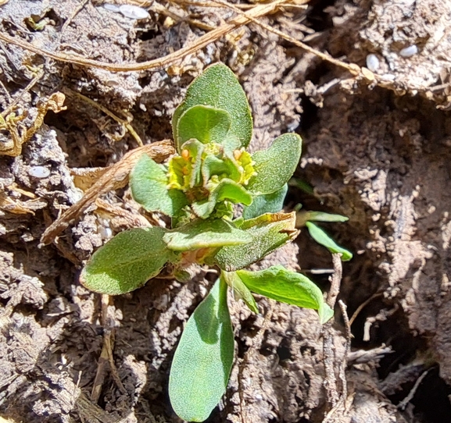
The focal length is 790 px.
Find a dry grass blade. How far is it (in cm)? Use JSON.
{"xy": [108, 185], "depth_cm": 11.9}
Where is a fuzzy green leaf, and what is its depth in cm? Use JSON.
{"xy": [287, 289], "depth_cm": 11.6}
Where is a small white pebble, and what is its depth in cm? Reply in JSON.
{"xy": [134, 12], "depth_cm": 13.3}
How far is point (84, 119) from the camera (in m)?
0.131
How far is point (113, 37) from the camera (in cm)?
13.0
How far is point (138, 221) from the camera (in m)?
0.127
